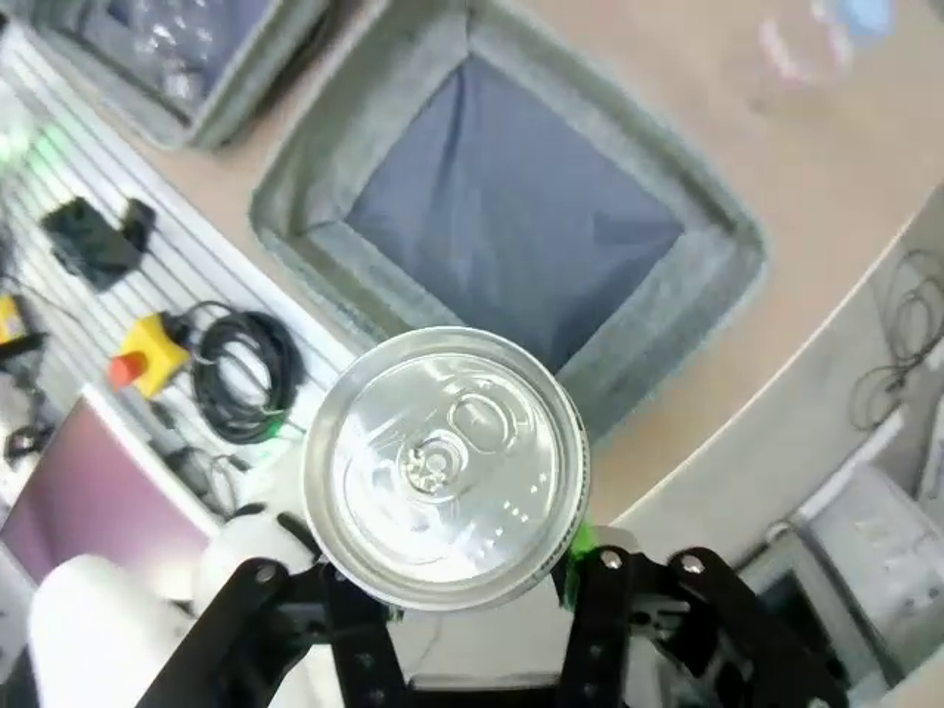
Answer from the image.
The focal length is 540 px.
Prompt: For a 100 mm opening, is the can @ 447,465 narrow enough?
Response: yes

